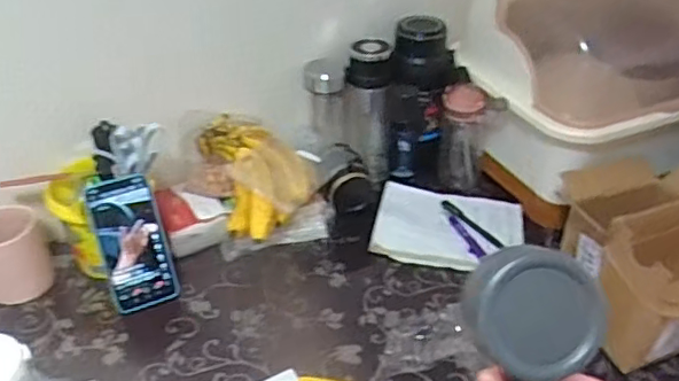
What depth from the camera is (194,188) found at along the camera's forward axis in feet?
3.153

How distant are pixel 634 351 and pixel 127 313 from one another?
1.991 feet

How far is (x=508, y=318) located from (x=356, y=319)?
546mm

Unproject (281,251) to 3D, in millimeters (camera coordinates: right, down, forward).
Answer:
(-82, 87, 922)

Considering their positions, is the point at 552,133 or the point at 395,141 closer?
the point at 552,133

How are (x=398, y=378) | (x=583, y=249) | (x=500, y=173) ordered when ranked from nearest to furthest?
1. (x=398, y=378)
2. (x=583, y=249)
3. (x=500, y=173)

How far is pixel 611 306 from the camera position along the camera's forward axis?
0.737m

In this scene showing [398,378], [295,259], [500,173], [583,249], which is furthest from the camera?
[500,173]

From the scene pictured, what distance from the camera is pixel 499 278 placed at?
285mm

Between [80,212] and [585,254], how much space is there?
2.067 ft

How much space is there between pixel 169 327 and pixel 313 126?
370 millimetres

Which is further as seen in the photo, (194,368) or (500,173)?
(500,173)

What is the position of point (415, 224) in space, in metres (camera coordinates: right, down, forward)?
(0.110, 0.049, 0.938)

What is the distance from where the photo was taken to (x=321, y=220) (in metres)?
0.937

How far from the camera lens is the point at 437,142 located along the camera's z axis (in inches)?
39.92

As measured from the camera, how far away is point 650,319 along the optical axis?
692 mm

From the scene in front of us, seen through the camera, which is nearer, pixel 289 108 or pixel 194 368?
pixel 194 368

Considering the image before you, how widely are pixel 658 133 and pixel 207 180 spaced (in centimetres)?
67.6

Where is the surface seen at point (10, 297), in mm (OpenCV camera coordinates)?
(-431, 141, 855)

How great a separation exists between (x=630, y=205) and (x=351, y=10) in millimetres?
471

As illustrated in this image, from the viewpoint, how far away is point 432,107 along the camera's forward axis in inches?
39.80

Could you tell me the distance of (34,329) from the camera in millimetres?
815

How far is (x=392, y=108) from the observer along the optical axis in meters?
1.009
